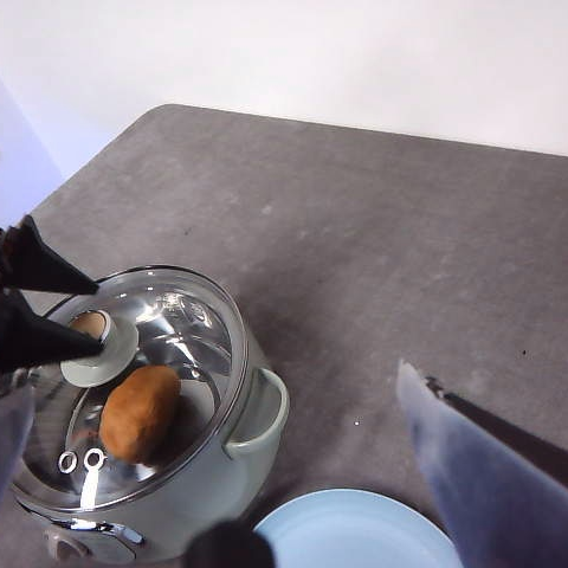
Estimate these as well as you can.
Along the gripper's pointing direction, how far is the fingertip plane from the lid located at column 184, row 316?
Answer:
37.1 centimeters more.
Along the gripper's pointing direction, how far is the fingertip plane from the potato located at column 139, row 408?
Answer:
28.6 centimeters more.
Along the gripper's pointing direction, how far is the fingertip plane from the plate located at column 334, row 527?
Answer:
22.6 centimeters more.
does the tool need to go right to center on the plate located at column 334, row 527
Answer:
Yes
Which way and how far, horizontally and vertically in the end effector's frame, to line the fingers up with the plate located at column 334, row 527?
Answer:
It's 9.4 centimeters right and 27.8 centimeters down.
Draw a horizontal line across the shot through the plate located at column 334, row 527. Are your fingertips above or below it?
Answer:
The fingertips appear above the plate located at column 334, row 527 in the shot.
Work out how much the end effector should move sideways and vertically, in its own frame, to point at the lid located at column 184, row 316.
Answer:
It's 3.7 centimeters left and 15.3 centimeters down in the gripper's frame.
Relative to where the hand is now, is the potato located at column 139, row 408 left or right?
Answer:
I'd say left.
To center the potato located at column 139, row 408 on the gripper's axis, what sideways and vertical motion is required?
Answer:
Go 7.2 centimeters left and 20.4 centimeters down.
